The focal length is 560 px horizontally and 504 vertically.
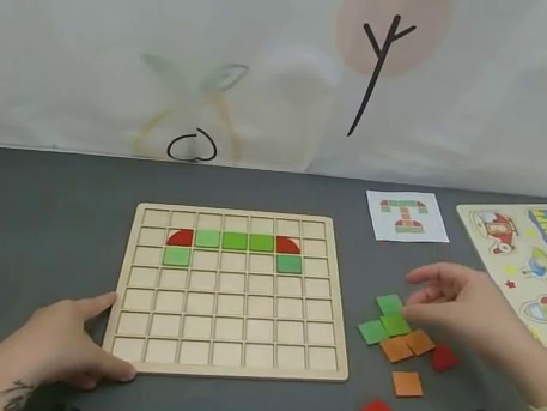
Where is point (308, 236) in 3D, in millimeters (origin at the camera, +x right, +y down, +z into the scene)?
(40, 39, 633)

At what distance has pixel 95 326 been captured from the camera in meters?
0.519

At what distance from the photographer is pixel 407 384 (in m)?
0.510

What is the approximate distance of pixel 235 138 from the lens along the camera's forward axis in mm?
697

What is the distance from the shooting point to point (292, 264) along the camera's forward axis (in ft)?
1.978

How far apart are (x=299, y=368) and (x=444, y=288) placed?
157mm

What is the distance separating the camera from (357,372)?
0.513 m

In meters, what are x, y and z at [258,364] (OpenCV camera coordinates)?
(-0.014, 0.161, 0.510)

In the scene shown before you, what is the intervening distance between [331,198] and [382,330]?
209mm

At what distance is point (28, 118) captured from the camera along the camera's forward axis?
0.663 metres

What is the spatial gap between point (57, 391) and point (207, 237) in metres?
0.229

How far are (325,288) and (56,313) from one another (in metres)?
0.263

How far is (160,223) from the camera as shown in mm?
624

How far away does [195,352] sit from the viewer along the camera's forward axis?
20.18 inches

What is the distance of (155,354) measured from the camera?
0.508m

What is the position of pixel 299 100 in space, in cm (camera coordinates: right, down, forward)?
(2.9, -13.0, 63.1)
